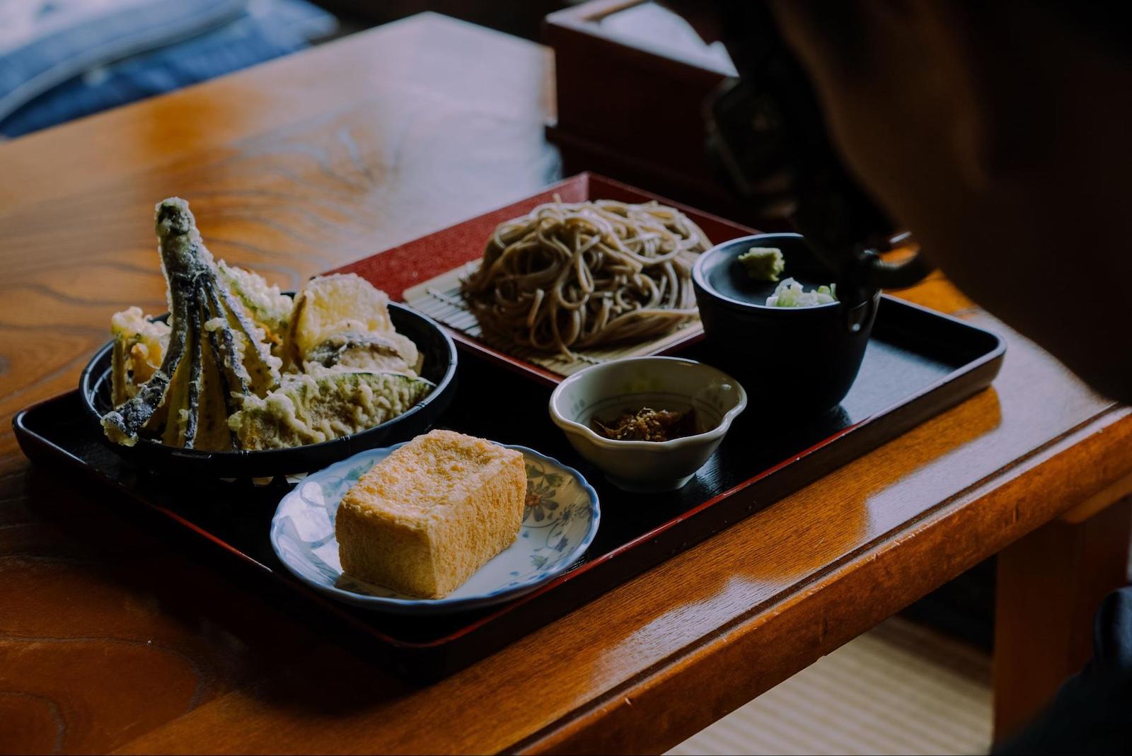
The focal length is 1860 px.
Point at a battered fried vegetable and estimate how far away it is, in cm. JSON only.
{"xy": [190, 344], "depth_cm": 82.0}
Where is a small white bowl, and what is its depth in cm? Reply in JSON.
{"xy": [656, 395], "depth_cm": 85.1}
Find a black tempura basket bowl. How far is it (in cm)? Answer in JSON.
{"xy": [299, 455], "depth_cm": 79.3}
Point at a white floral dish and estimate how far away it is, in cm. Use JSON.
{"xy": [490, 584], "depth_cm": 74.9}
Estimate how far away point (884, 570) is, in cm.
78.4
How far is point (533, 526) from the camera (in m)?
0.784
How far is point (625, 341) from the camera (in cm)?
95.7
